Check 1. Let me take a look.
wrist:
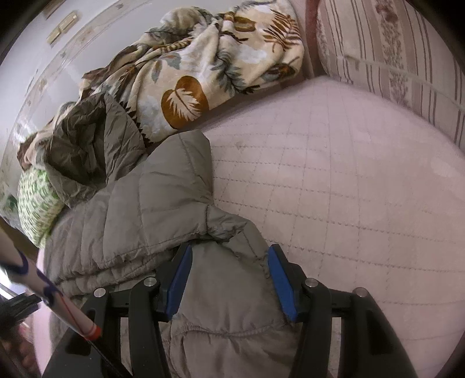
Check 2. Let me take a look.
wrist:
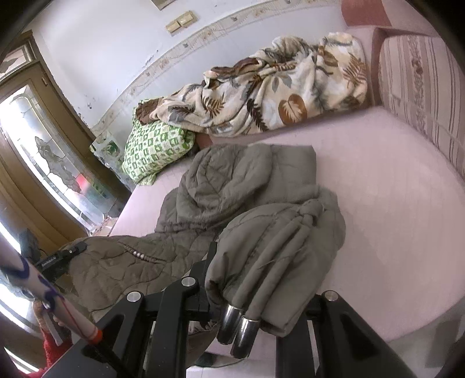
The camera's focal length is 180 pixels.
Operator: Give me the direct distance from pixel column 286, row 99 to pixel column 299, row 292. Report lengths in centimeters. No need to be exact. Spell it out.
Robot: sixty-seven centimetres
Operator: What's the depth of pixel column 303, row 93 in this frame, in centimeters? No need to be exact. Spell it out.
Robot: fifty-three centimetres
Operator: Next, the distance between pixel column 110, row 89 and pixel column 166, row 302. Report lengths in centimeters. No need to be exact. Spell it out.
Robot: one hundred forty-three centimetres
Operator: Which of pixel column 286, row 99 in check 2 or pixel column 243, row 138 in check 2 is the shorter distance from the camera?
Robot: pixel column 286, row 99 in check 2
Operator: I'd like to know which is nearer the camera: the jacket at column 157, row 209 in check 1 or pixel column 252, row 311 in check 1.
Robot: pixel column 252, row 311 in check 1
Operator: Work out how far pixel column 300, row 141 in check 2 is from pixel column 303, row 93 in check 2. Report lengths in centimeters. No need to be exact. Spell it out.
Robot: nineteen centimetres
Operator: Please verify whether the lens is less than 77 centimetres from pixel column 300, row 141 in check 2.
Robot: yes
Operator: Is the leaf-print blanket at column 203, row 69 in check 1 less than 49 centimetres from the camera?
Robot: yes
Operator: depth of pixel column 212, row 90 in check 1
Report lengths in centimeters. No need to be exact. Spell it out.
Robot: thirty-two centimetres
